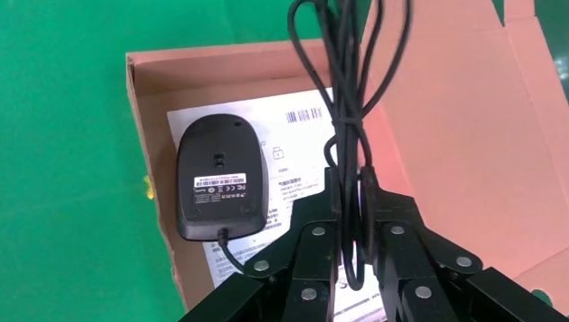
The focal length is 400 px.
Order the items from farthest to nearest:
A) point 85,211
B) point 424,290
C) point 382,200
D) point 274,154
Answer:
point 274,154, point 85,211, point 382,200, point 424,290

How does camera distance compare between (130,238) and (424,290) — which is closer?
(424,290)

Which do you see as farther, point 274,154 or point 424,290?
point 274,154

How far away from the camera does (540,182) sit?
14.03 inches

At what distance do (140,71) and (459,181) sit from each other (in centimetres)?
25.6

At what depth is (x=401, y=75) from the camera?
32.3cm

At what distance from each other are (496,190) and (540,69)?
16.2 centimetres

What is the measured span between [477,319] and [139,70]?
0.795ft

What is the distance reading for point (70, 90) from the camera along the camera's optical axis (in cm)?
28.9

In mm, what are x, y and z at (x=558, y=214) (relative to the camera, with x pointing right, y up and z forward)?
(267, -52, 356)

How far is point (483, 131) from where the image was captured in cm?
34.3

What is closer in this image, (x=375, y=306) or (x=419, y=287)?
(x=419, y=287)

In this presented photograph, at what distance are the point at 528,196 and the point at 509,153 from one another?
0.044 m

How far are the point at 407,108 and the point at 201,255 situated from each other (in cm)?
19.6

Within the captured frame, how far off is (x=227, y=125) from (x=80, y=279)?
14.0 cm

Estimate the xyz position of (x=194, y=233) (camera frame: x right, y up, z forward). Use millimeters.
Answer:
(-57, -46, 257)

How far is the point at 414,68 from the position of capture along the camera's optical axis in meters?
0.329

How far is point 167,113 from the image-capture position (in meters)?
0.305

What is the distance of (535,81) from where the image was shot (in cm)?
38.9

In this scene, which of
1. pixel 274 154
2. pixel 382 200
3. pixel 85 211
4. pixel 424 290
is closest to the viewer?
pixel 424 290

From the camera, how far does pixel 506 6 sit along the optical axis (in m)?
0.396

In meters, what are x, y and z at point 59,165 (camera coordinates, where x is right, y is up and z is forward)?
(-0.147, -0.003, 0.275)

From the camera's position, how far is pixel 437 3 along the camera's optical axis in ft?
1.157
